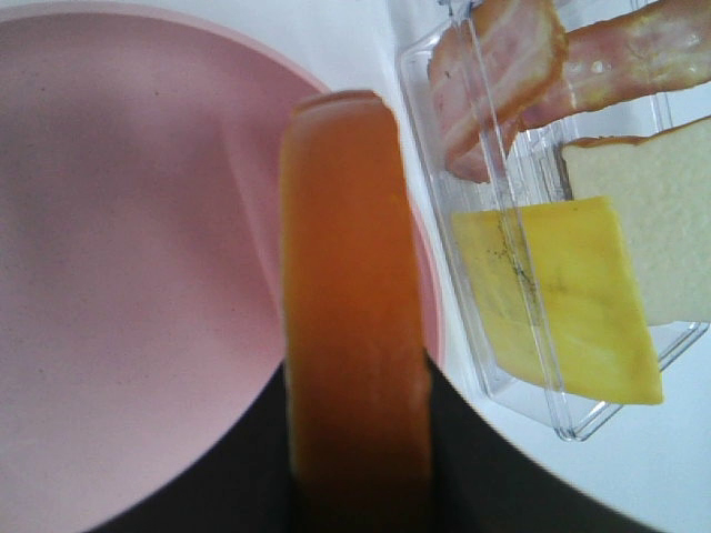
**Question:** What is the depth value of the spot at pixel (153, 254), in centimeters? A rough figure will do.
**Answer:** approx. 18 cm

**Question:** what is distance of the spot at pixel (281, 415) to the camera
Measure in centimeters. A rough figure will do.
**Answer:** approx. 9 cm

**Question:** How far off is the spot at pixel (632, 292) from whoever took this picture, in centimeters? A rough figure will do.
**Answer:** approx. 19 cm

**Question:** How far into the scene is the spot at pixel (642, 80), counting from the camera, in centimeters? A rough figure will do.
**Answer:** approx. 28 cm

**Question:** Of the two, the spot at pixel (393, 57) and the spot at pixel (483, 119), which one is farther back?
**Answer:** the spot at pixel (393, 57)

